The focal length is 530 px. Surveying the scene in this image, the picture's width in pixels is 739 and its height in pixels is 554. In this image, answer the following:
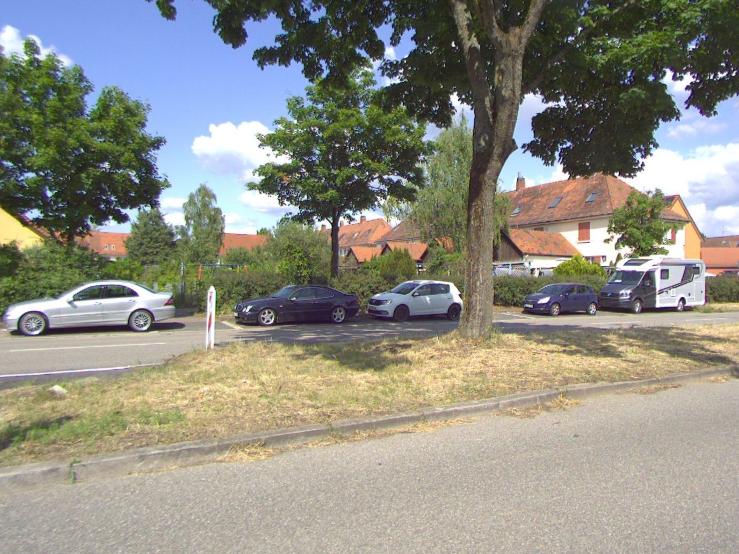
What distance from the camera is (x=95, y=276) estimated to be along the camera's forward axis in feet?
57.7

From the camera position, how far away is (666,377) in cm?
736

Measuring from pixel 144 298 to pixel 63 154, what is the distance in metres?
5.24

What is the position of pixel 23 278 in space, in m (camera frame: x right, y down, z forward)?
(-10.61, 0.05, 16.14)

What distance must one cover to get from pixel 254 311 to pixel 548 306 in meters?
13.9

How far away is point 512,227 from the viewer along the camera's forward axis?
42857 millimetres

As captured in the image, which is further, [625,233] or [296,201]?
[625,233]

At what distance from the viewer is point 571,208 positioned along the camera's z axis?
44.2m

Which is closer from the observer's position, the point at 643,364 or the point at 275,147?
the point at 643,364

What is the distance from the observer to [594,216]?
42110 millimetres

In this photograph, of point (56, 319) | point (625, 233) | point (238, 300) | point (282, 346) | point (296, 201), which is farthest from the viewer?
point (625, 233)

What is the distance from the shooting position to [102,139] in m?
16.3

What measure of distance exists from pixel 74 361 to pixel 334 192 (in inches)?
552

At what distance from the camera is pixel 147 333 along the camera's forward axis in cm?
1340

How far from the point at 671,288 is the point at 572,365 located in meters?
25.4

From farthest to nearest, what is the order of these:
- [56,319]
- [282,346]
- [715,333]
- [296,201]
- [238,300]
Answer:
1. [296,201]
2. [238,300]
3. [56,319]
4. [715,333]
5. [282,346]

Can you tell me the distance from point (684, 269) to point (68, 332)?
2976 centimetres

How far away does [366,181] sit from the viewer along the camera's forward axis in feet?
74.5

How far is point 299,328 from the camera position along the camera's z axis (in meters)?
15.0

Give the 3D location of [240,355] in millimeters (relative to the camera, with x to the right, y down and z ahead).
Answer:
(-1865, 1086, 7671)

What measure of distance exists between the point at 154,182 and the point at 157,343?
32.9 ft

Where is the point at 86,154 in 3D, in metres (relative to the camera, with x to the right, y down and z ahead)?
(-8.90, -3.69, 16.45)

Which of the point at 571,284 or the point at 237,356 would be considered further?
the point at 571,284
